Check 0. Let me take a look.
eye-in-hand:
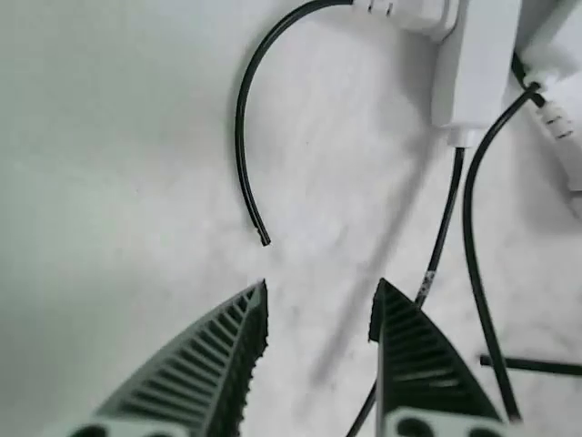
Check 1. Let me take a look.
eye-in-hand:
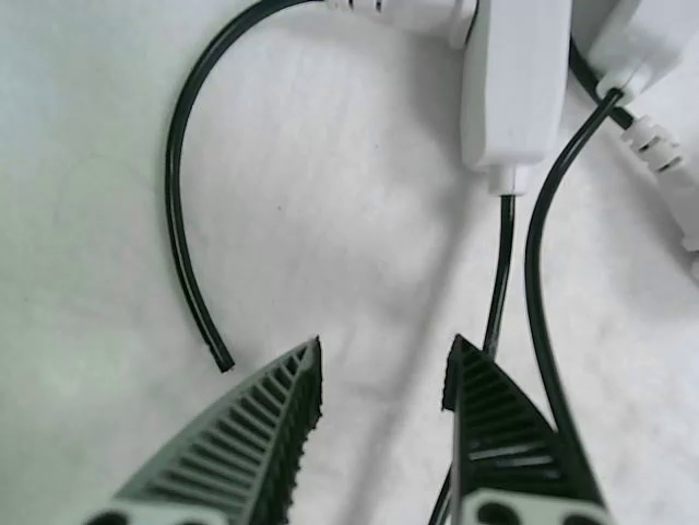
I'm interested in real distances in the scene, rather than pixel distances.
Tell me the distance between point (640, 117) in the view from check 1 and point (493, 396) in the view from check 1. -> About 99 millimetres
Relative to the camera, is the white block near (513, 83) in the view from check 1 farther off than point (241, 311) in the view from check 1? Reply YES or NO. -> NO
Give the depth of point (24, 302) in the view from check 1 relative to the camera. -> About 157 millimetres
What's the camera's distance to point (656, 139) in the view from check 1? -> About 134 millimetres
